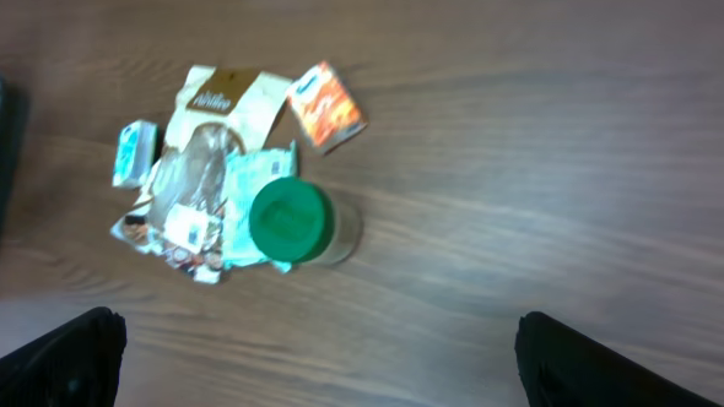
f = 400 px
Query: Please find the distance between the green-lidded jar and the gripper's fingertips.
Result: Roughly 20.3 cm.
